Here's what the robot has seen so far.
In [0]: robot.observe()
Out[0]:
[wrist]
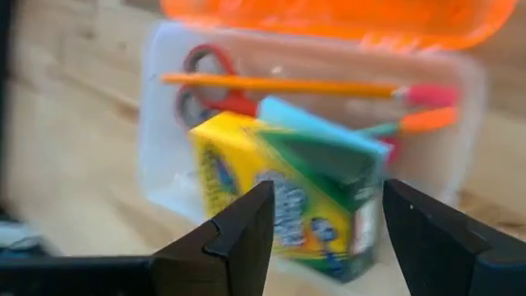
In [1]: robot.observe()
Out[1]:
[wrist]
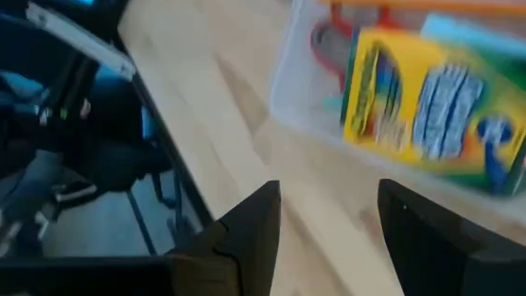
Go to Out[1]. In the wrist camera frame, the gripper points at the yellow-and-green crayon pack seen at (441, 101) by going up.
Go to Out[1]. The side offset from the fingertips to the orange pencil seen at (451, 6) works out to 87 millimeters right.
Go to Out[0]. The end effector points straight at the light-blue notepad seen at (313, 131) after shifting 6 millimeters left and 3 millimeters up.
